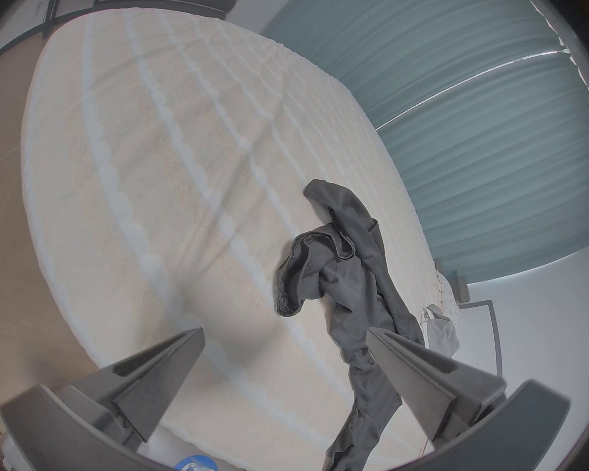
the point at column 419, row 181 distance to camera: 130.6 centimetres
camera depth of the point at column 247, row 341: 13.7 centimetres
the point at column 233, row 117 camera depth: 20.1 centimetres
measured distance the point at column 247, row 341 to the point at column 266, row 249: 9.1 centimetres
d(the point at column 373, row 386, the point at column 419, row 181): 158.3 centimetres
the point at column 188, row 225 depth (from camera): 13.2 centimetres
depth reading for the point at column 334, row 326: 20.9 centimetres
